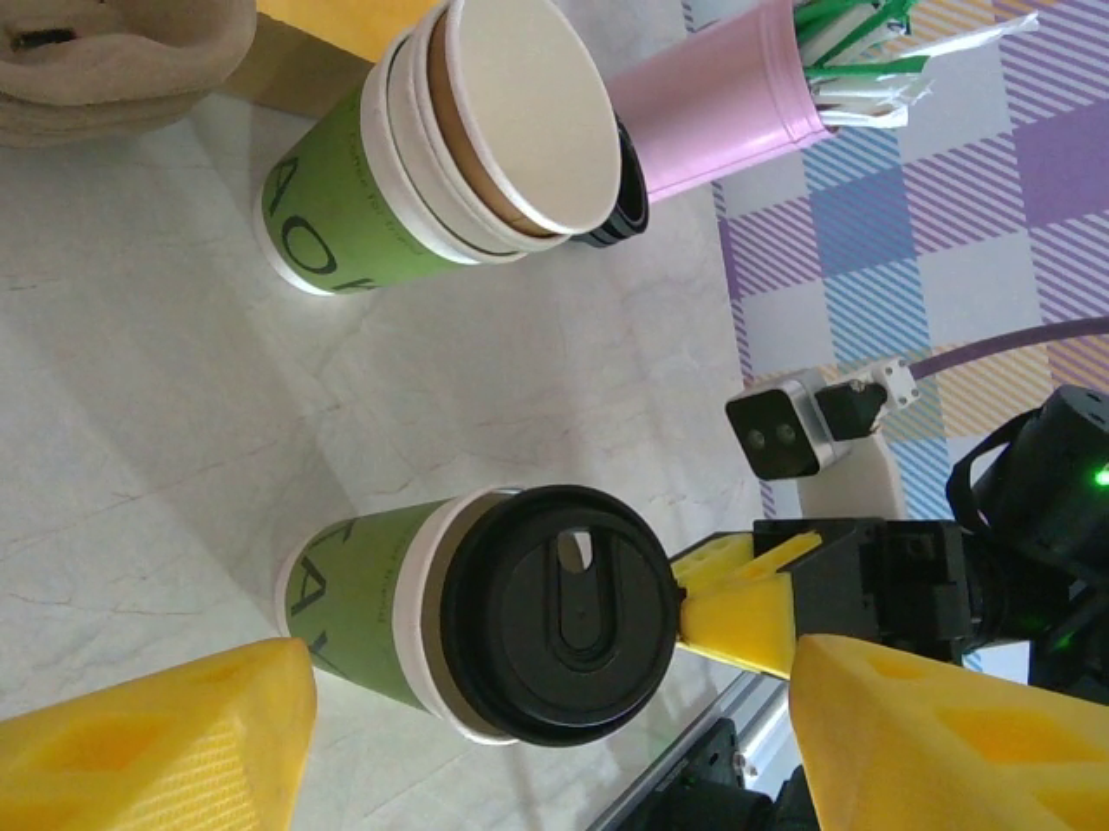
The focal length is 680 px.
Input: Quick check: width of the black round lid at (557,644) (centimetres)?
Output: Around 8cm, I'd say.
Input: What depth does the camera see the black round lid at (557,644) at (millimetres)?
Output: Maybe 223mm.
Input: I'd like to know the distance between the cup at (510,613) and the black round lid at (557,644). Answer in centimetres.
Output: Approximately 2cm.
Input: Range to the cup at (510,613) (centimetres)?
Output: 22cm, roughly.
